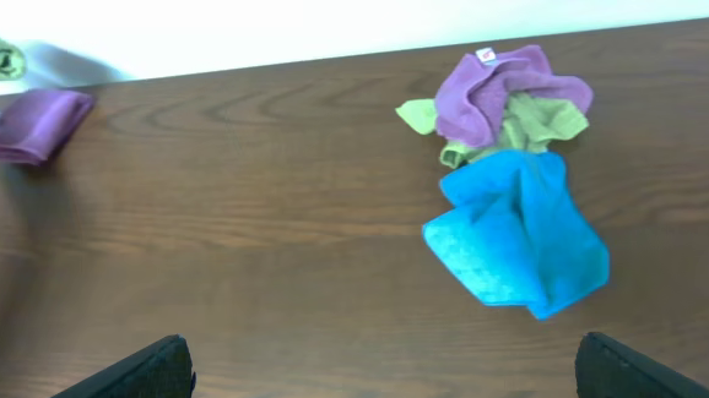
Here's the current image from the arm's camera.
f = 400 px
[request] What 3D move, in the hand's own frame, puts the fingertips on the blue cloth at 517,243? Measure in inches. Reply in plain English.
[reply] In the gripper frame, the offset from the fingertips to the blue cloth at 517,243 is 5.7 inches to the right, 4.9 inches down and 11.7 inches forward.
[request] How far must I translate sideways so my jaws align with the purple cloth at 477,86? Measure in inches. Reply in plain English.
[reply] The horizontal offset in the image from the tool tip to the purple cloth at 477,86 is 4.6 inches to the right.
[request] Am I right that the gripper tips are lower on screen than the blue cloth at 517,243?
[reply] Yes.
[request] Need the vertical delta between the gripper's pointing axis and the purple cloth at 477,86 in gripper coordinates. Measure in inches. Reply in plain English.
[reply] In the tool frame, the up-or-down offset from the tool line to the purple cloth at 477,86 is 0.7 inches up.
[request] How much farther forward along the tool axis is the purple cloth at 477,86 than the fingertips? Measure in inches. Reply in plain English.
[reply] The purple cloth at 477,86 lies ahead of the gripper tips, along the gripper axis, by 16.8 inches.
